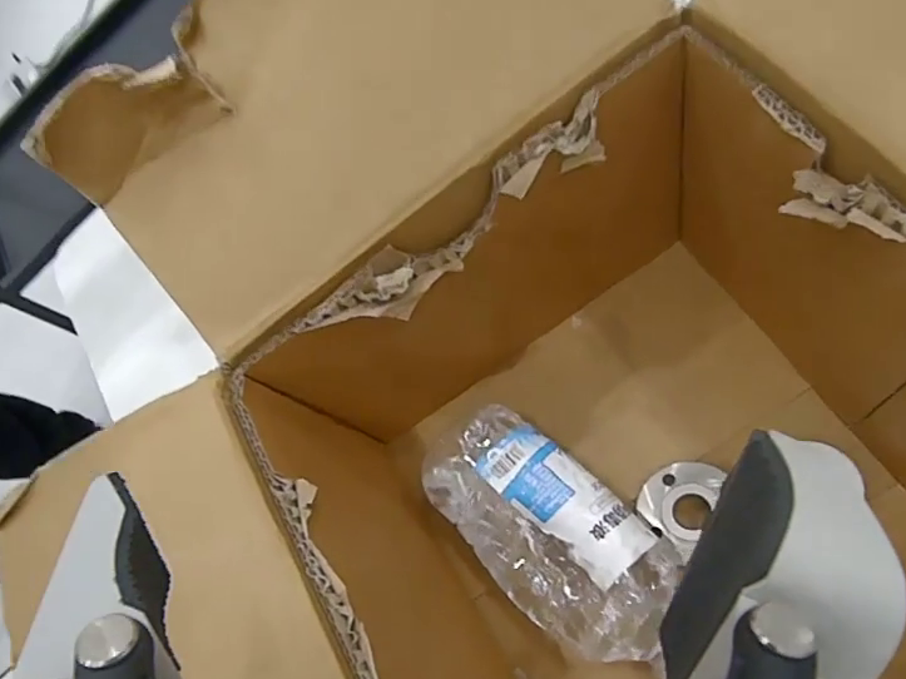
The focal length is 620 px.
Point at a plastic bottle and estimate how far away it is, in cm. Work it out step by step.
Location: (563, 546)
Edges: (510, 598), (606, 487)
Apparent size = √((606 - 510)² + (598 - 487)²) = 147 px
True size ≈ 7.5 cm
Distance from the camera = focal length · true size / apparent size = 620 · 7.5 / 147 = 31.6 cm
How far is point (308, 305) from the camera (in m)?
0.257
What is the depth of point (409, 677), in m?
0.226
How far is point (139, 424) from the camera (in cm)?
25.4
